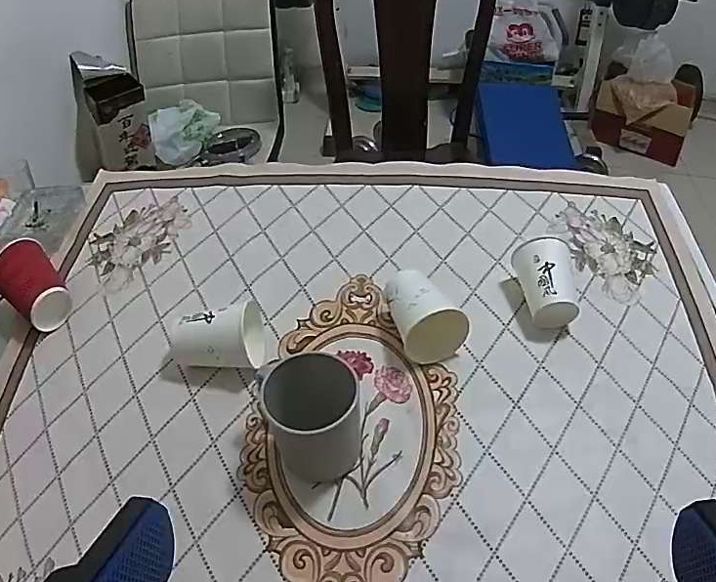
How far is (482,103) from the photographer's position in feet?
6.29

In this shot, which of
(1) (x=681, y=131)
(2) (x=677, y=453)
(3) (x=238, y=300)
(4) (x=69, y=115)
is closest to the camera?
(2) (x=677, y=453)

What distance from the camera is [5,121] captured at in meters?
0.98

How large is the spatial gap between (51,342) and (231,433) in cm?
28.1

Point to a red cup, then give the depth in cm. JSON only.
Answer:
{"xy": [31, 282], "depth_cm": 66.0}

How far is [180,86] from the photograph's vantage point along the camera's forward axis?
1527mm

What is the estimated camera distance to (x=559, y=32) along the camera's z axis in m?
2.15

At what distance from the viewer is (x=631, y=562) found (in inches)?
18.17

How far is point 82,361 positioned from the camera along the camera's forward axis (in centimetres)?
65.4

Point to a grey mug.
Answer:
(312, 415)

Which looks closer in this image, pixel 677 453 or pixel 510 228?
pixel 677 453

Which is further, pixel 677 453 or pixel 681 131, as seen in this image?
pixel 681 131

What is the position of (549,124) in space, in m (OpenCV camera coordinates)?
(0.626, -0.563, 1.888)

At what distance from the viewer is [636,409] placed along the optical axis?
1.887ft

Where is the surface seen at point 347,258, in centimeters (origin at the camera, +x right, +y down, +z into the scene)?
(-1.4, -4.1, 75.0)

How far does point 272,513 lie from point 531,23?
2016 mm

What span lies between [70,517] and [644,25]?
7.266 feet

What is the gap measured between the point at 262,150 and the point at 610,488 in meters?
1.21

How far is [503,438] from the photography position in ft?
1.85

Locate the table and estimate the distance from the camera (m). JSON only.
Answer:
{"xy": [660, 528], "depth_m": 0.481}
